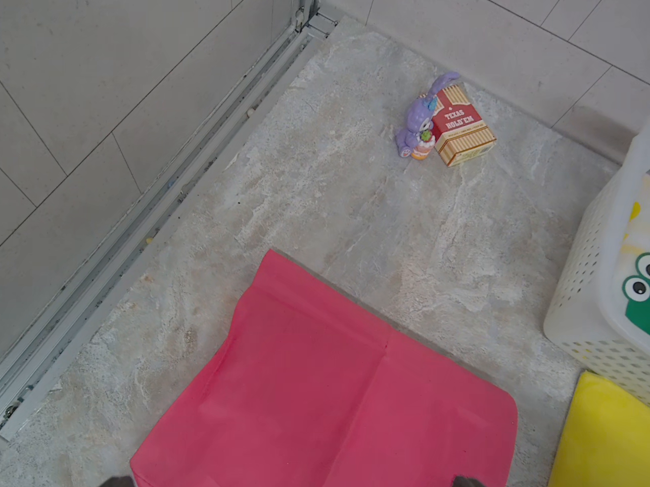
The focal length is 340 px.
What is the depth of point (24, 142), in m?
0.244
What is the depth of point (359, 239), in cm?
36.5
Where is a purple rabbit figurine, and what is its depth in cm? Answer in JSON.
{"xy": [413, 138], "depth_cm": 39.7}
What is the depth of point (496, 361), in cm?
34.2
